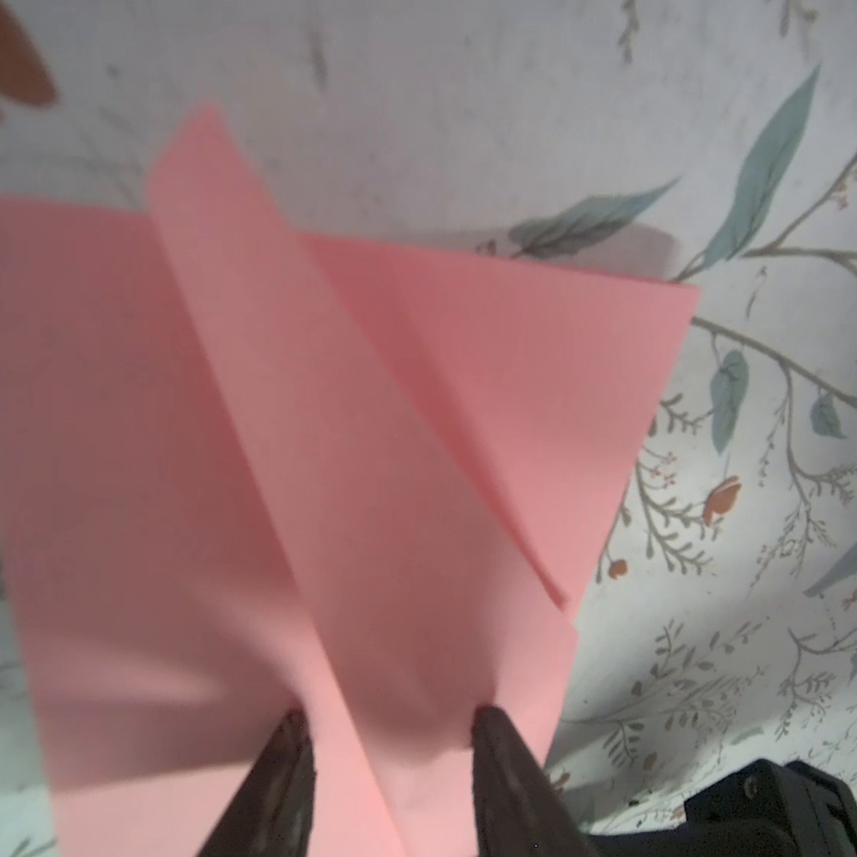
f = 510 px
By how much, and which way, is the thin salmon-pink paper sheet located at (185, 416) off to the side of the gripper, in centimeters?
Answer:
2.5 cm left
